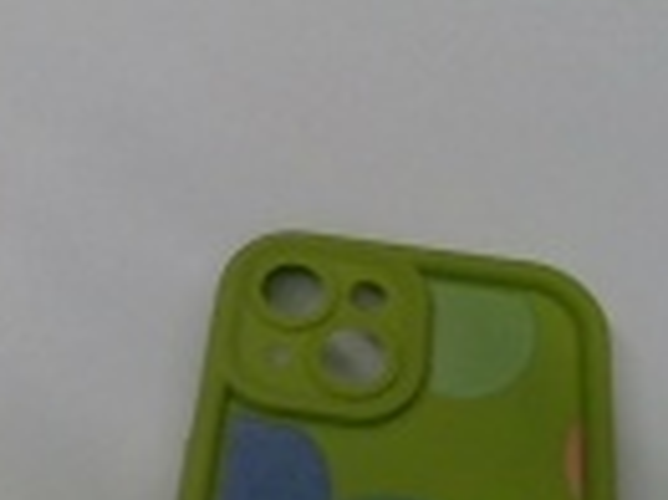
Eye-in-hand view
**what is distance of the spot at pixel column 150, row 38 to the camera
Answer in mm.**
Roughly 268 mm from the viewpoint.

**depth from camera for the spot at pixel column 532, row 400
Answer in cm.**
About 21.1 cm.

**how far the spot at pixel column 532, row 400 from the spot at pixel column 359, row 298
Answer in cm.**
Close to 3.7 cm.

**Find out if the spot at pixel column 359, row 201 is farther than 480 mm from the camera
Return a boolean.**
false

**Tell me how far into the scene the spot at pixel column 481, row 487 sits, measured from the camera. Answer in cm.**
About 20.1 cm.

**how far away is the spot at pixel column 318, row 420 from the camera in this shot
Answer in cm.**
20.4 cm from the camera.

